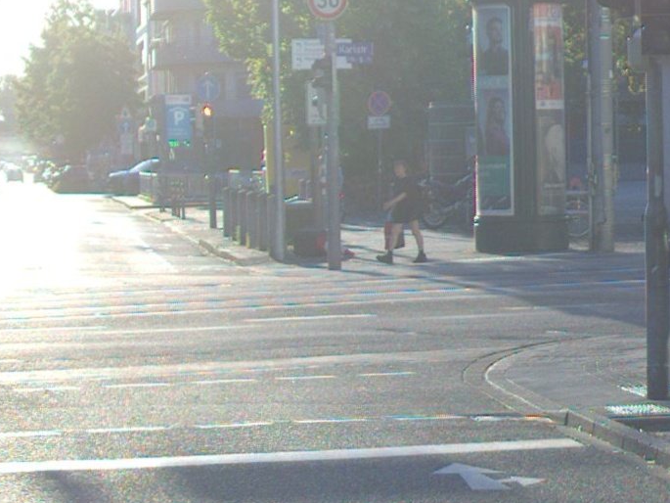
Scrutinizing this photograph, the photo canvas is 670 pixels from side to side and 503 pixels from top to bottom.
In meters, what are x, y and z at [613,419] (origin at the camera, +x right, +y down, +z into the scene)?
(1.69, 1.01, 20.34)

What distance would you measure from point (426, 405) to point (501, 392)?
1277 mm

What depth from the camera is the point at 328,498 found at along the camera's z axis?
632 inches

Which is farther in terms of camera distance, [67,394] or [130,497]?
[67,394]

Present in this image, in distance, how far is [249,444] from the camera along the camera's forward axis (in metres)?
19.2

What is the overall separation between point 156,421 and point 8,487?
4438 millimetres

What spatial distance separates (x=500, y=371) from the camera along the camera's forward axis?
1014 inches

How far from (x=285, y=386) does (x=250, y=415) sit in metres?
3.05

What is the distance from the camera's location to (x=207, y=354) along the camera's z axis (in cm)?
2833

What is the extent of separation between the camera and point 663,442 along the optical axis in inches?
737

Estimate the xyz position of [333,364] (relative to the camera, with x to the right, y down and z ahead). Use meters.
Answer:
(-0.01, 0.89, 26.65)

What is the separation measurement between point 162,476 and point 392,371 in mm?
8654

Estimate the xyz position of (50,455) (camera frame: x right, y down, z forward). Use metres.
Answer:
(-1.54, 1.10, 18.36)

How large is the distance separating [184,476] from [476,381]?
25.3 ft

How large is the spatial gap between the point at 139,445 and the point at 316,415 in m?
2.54

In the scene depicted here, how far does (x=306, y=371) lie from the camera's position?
25.8 metres

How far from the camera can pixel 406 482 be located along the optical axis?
1679cm

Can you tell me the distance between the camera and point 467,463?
18037 mm

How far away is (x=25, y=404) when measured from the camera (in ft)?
74.3
